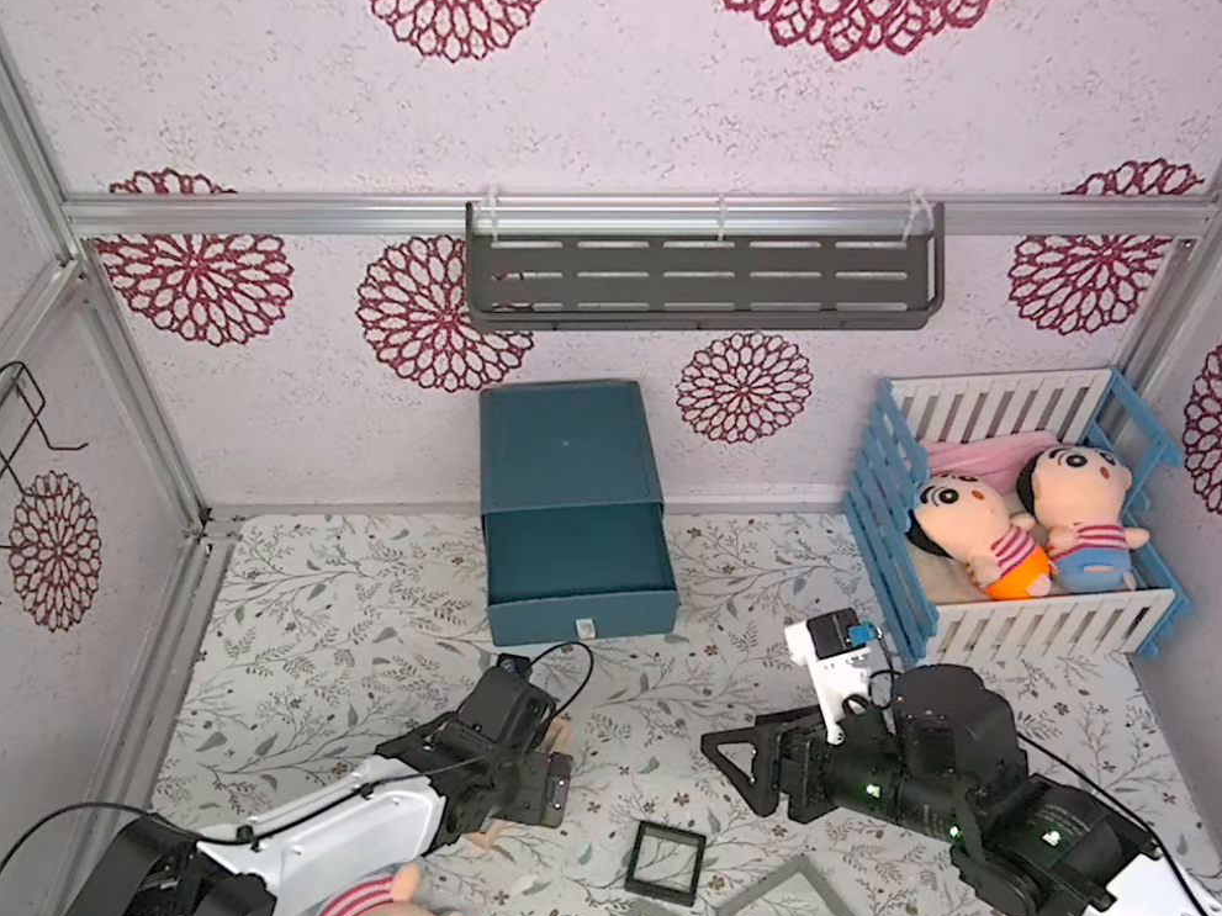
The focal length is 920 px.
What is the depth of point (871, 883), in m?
0.911
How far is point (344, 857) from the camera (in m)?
0.554
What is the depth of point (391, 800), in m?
0.600
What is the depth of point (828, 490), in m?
1.278
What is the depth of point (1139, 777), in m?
0.988
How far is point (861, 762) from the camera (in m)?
0.637
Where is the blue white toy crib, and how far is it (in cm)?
(992, 513), 103.8 cm
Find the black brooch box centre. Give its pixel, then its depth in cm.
(665, 862), 93.0 cm
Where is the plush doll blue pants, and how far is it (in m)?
(1078, 491), 1.045 m
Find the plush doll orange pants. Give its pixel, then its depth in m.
(962, 519), 1.049 m
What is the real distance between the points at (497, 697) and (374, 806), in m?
0.160
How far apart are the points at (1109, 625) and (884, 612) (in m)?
0.245
